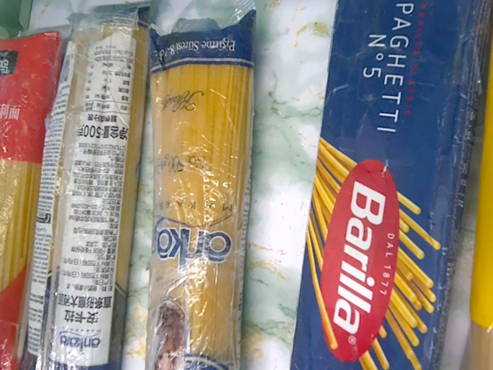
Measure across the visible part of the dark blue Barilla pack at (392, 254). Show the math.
Physical size: about 6.5 cm
Endpoints: (306, 243), (453, 262)
Apparent size = sqrt((453 - 306)^2 + (262 - 243)^2) = 148 px
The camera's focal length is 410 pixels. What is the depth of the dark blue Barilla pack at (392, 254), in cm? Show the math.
Depth = focal length * physical size / apparent size = 410 * 6.5 / 148 = 18.0 cm
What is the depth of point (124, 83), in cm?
29.0
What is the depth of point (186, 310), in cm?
23.2
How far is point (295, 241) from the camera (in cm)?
24.6
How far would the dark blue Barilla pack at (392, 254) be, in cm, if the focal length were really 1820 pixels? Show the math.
Depth = focal length * physical size / apparent size = 1820 * 6.5 / 148 = 79.9 cm
